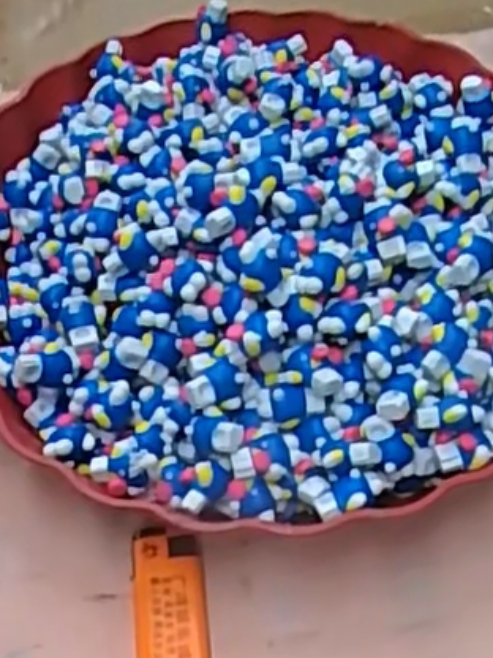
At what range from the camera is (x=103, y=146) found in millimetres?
382

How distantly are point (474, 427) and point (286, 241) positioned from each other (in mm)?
88

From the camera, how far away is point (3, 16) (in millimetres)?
544

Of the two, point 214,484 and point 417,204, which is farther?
point 417,204

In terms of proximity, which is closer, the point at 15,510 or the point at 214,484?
the point at 214,484

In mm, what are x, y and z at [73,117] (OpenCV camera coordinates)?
(-72, -87, 412)

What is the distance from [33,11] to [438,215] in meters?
0.290

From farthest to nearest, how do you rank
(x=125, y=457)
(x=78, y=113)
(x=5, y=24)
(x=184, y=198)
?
(x=5, y=24) → (x=78, y=113) → (x=184, y=198) → (x=125, y=457)

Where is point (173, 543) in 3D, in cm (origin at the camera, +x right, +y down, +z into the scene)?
(-2.5, 7.3, 32.8)

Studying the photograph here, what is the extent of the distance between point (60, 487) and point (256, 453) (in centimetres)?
8.8

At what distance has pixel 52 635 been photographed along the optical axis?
1.049 feet

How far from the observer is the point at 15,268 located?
38.6cm

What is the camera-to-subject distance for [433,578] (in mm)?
329

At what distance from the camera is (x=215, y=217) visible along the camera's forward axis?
32.6 cm

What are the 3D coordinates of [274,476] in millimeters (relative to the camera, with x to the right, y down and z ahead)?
(9, 47, 309)

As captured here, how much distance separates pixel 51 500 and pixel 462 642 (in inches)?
6.04

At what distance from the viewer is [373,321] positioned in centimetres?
31.8

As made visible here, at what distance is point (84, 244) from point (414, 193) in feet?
0.402

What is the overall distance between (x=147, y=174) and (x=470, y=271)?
126mm

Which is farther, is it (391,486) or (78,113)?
(78,113)

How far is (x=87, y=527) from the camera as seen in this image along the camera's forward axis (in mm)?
345

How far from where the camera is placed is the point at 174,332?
0.337 metres

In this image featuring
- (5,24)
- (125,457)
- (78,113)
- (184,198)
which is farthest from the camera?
(5,24)
